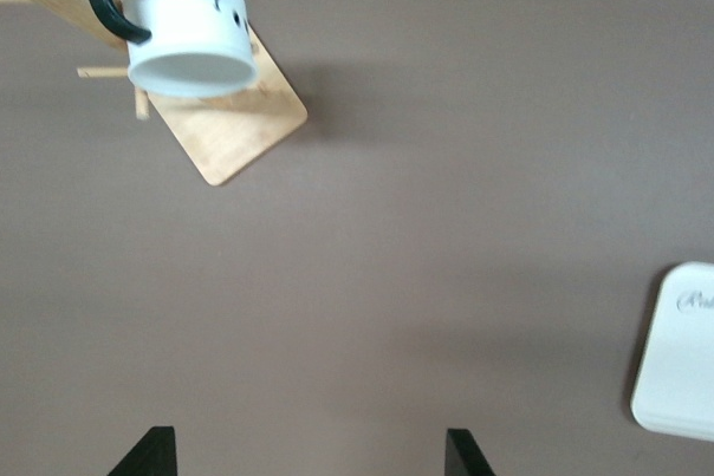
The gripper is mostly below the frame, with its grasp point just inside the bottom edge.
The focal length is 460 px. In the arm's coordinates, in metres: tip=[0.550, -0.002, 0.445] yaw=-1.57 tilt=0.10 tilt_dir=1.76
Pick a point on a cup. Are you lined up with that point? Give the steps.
Cup: pixel (189, 44)
Going straight down, the gripper lands at: (367, 290)
Error right in the image ≈ -0.102 m
Error up in the image ≈ 0.205 m
Image right, in the arm's axes = (cos(yaw), sin(yaw)) = (cos(-1.57), sin(-1.57)) = (0.001, -1.000)
Image up, in the arm's axes = (-sin(yaw), cos(yaw)) = (1.000, 0.001)
Move = error right × image right + error up × image up = -0.102 × (0.001, -1.000) + 0.205 × (1.000, 0.001) = (0.205, 0.102) m
Goal = tip + move = (0.550, -0.002) + (0.205, 0.102) = (0.755, 0.100) m
Distance to move = √(0.205² + 0.102²) = 0.229 m
Lined up (within 0.02 m)? 0.229 ≥ 0.02, so no
